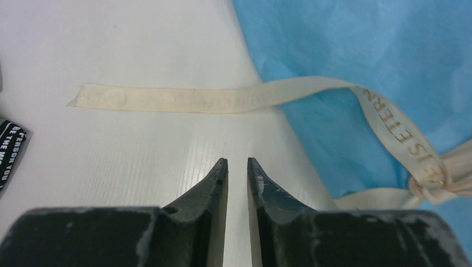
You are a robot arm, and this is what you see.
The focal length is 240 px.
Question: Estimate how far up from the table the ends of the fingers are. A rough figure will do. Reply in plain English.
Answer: I'd estimate 84 mm.

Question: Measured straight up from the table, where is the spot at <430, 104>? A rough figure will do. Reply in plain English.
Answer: Its height is 19 mm.

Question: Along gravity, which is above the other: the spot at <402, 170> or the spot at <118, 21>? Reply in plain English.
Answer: It's the spot at <402, 170>.

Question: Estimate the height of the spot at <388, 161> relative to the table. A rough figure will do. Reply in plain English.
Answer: Its height is 27 mm.

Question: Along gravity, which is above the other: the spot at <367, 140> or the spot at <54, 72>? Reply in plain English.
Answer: It's the spot at <367, 140>.

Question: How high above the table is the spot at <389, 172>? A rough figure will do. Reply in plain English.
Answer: It's 27 mm up.

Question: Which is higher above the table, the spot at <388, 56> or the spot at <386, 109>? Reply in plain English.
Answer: It's the spot at <386, 109>.

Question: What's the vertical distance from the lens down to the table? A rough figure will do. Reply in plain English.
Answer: The camera is at 234 mm.

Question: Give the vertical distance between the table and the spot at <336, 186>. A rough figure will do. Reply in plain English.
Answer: Its height is 16 mm.

